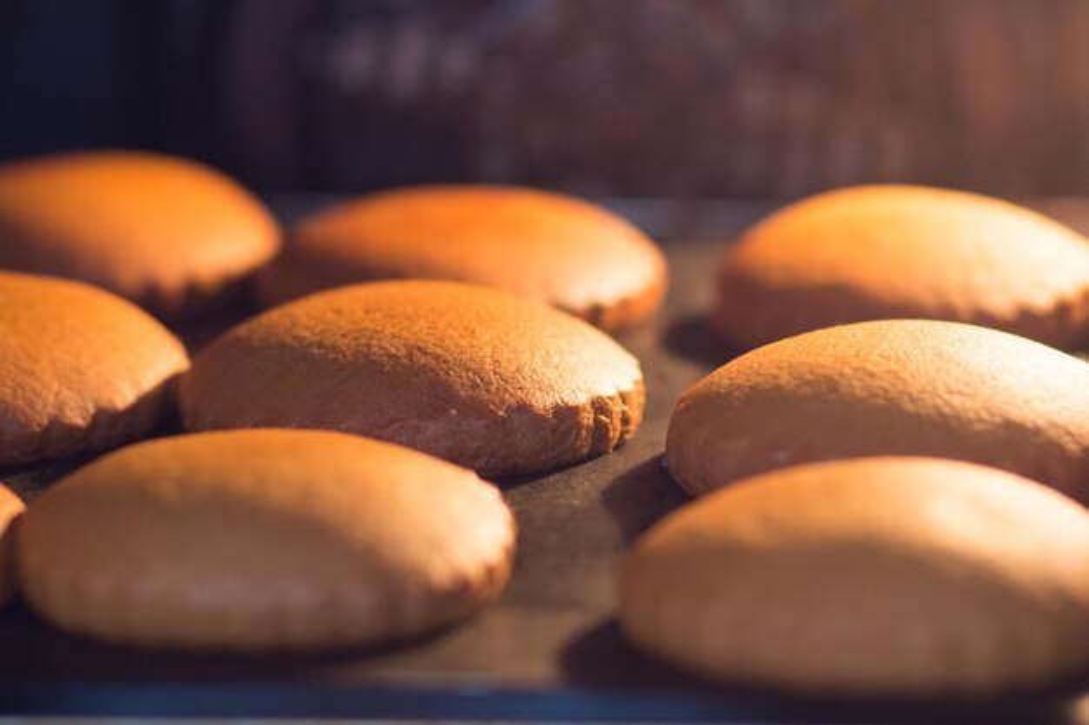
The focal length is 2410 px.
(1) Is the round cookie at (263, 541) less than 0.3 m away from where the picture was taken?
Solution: No.
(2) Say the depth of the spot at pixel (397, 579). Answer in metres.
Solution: Along the camera's viewing axis, the spot at pixel (397, 579) is 0.376 m out.
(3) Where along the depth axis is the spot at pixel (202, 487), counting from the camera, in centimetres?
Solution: The spot at pixel (202, 487) sits 38.5 cm from the camera.
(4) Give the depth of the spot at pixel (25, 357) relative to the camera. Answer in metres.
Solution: The estimated depth of the spot at pixel (25, 357) from the camera is 0.476 m.
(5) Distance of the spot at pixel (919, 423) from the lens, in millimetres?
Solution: The depth of the spot at pixel (919, 423) is 418 mm.
